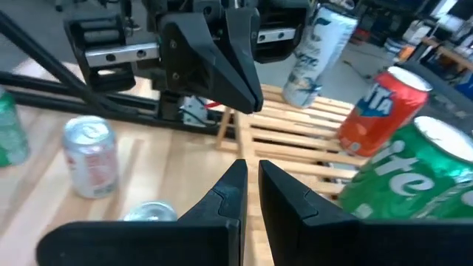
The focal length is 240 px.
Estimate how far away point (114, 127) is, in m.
0.496
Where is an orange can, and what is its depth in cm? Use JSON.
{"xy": [378, 111], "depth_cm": 30.4}
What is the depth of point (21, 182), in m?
0.360
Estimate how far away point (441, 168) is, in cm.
17.9
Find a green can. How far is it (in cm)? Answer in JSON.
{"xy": [403, 188], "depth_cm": 19.8}
